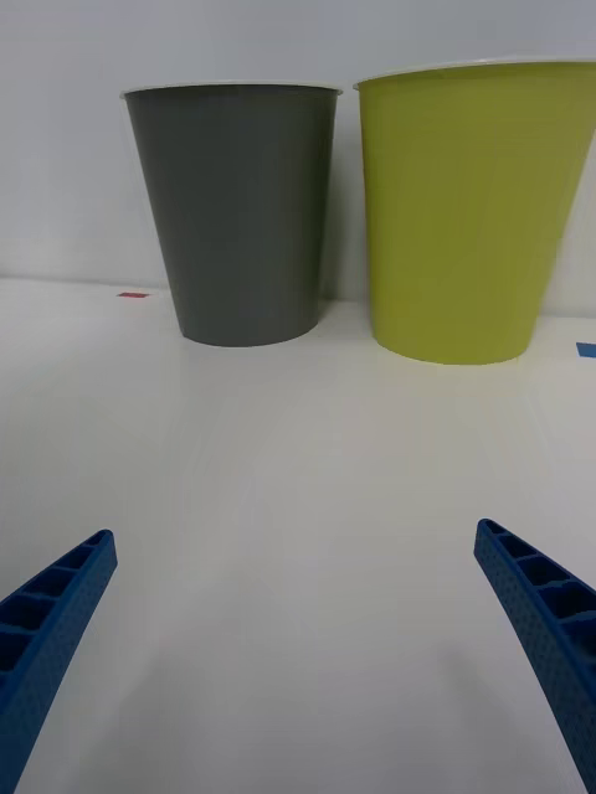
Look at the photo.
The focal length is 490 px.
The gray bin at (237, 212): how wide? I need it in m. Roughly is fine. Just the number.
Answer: 0.17
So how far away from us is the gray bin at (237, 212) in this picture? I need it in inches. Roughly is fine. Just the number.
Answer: 17
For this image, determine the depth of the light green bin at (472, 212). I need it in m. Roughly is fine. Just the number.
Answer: 0.38
